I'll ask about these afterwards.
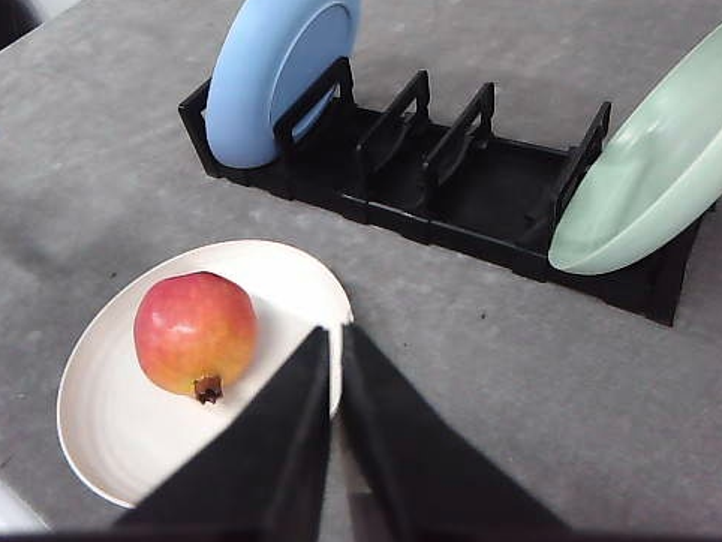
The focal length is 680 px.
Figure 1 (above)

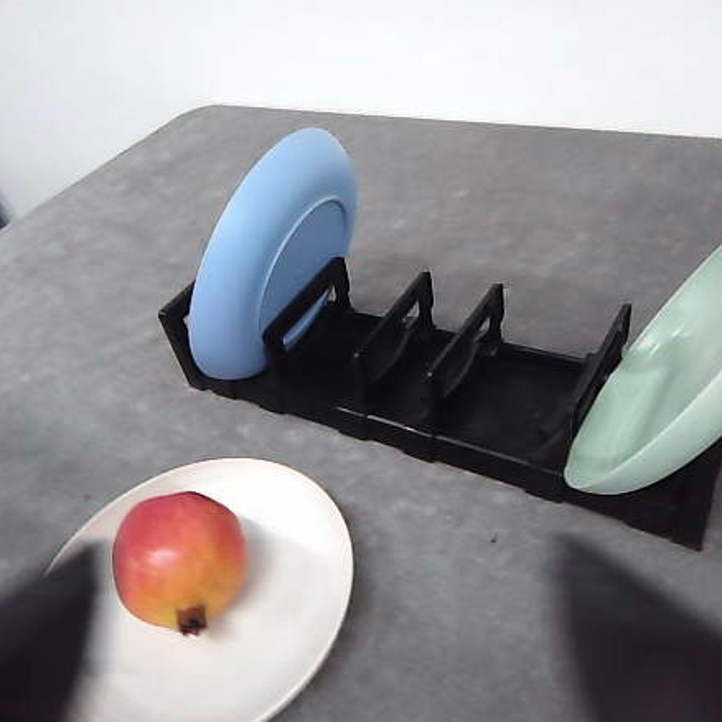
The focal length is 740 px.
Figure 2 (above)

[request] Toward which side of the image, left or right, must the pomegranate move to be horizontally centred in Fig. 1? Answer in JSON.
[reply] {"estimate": "right"}
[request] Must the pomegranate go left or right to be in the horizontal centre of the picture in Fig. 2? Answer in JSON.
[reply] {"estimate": "right"}
